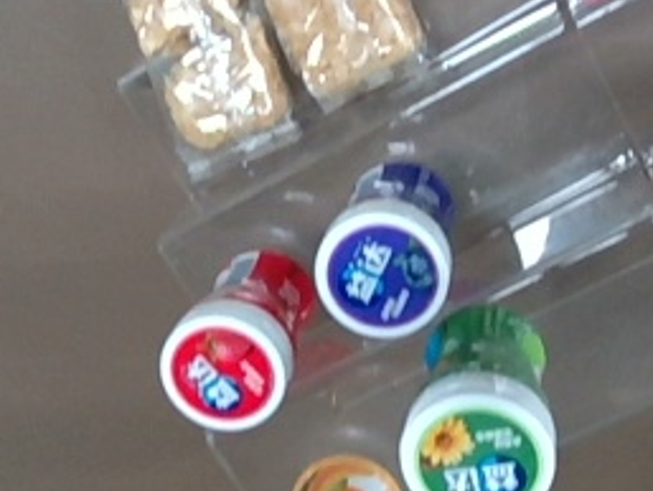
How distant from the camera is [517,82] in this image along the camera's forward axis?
52.3 cm

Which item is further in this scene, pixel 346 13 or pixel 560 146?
pixel 560 146

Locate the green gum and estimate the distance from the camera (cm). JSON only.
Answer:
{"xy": [478, 449], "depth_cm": 34.7}

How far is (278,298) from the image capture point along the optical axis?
45.7 centimetres

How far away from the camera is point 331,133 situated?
0.54 meters

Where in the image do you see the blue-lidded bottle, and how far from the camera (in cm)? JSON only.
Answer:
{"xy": [382, 265], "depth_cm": 39.6}

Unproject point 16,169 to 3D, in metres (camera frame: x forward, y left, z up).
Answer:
(0.604, 0.185, 0.047)

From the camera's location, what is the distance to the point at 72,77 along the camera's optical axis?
57.7 cm

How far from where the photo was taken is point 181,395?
43.3 cm

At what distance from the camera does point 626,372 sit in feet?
1.82

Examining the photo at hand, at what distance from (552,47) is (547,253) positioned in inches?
4.53

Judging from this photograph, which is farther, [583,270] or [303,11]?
[583,270]

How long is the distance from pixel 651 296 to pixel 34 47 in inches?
14.97

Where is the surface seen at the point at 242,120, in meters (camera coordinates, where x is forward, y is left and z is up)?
(0.510, 0.043, 0.065)

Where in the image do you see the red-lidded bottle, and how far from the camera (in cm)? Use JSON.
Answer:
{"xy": [227, 367], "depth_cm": 42.5}

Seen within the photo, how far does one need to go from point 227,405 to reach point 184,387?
0.065 ft

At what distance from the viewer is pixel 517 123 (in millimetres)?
529

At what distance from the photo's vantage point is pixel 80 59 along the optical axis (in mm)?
573

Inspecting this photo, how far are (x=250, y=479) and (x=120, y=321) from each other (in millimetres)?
129

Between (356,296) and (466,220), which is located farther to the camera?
(466,220)
